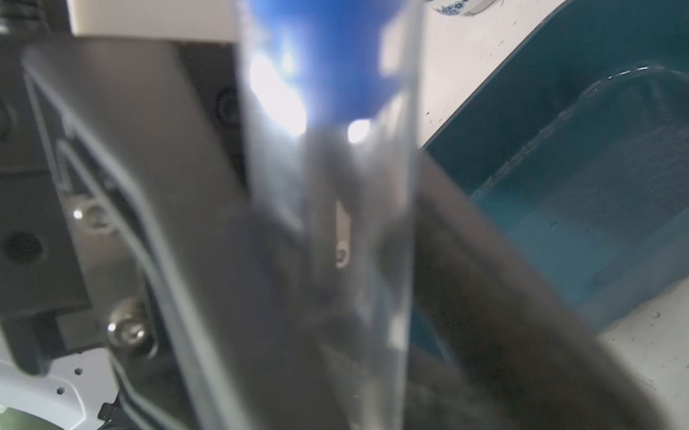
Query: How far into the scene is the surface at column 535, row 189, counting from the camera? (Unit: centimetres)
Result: It's 27.2 cm away.
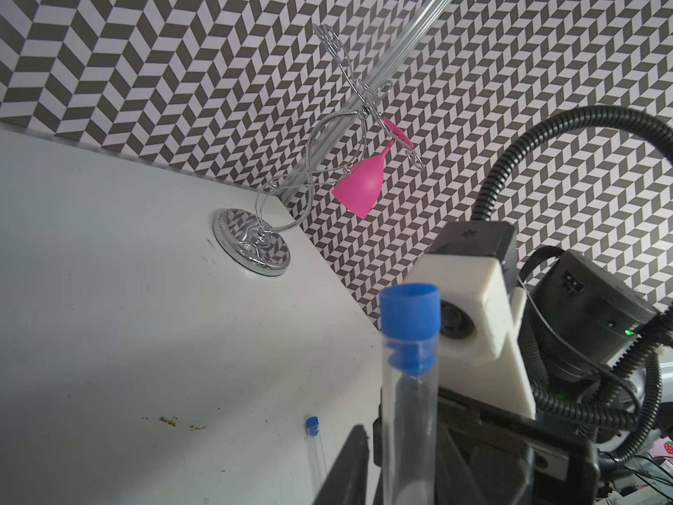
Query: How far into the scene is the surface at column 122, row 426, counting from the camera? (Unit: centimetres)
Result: It's 27.0 cm away.
